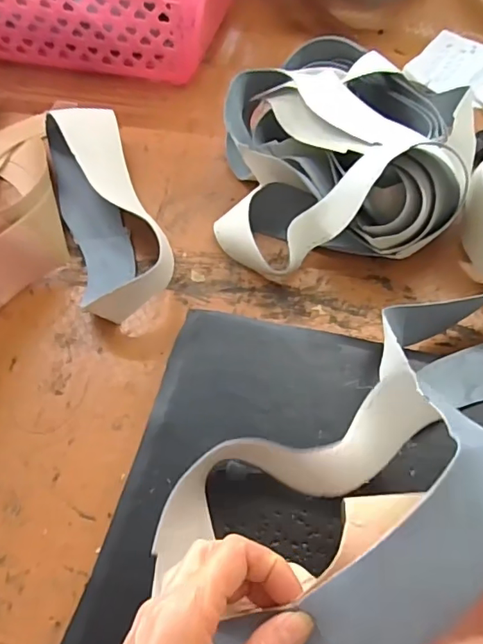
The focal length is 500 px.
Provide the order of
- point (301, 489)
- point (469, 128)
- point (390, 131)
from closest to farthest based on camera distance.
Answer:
point (301, 489) → point (390, 131) → point (469, 128)

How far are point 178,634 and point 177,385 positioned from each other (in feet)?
0.789

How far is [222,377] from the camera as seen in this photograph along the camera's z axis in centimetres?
42.6

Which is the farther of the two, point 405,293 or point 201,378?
point 405,293

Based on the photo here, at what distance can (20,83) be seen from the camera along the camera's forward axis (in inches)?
26.44

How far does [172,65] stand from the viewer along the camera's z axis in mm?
639

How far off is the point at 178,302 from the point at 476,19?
0.622m

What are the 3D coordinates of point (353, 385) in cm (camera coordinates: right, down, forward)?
(9.5, 5.4, 42.0)

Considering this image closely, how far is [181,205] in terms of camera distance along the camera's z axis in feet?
1.846

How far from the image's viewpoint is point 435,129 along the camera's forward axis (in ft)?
1.691

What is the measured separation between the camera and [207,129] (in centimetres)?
62.7

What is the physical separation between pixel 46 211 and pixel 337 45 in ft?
1.268

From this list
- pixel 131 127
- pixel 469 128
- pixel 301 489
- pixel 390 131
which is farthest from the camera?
pixel 131 127

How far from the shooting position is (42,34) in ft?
2.093

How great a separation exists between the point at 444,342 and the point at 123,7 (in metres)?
0.498

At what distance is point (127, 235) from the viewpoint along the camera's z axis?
1.762ft

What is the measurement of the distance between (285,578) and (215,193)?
1.416ft

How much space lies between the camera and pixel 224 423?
0.405 metres

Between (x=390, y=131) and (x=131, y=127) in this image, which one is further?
(x=131, y=127)

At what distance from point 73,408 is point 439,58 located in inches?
26.52

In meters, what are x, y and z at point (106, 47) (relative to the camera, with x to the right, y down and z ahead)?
(-0.159, -0.323, 0.635)

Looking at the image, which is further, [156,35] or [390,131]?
[156,35]

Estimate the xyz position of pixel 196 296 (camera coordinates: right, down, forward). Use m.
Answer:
(-0.043, -0.024, 0.496)
